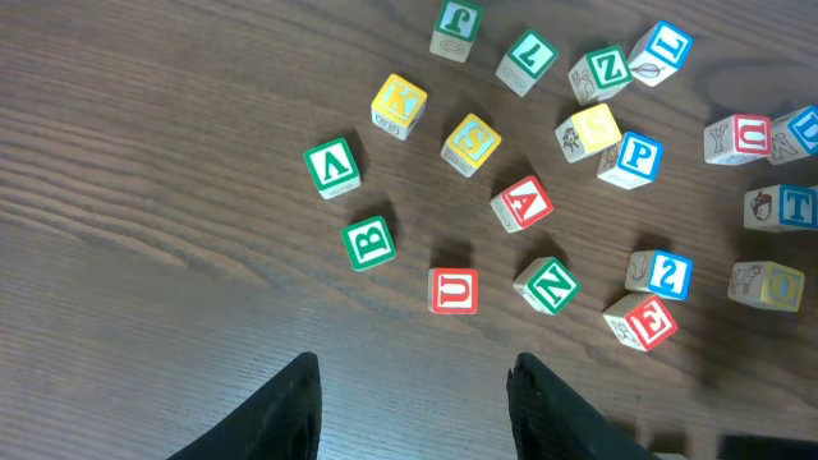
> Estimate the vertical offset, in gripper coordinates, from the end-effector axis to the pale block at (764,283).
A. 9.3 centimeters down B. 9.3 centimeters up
A. 9.3 centimeters down
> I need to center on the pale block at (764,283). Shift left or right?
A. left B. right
B. right
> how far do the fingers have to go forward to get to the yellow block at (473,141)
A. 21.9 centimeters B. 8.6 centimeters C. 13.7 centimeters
A. 21.9 centimeters
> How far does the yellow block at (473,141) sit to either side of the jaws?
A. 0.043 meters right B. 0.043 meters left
A. 0.043 meters right
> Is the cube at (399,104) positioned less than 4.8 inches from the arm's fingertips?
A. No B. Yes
A. No
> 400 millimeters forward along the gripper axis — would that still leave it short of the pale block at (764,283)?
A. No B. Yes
A. No
